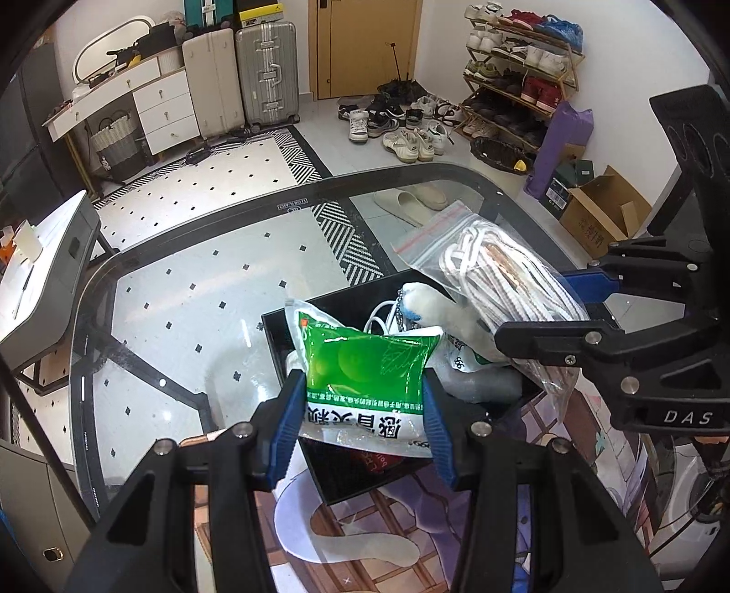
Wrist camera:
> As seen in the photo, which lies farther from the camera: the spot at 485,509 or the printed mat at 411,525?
The printed mat at 411,525.
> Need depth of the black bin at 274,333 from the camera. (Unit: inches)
6.5 inches.
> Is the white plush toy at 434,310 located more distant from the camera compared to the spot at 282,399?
Yep.
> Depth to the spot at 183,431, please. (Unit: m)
0.531 meters.
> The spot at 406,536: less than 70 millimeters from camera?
Nope.
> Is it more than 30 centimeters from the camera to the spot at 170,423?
Yep.
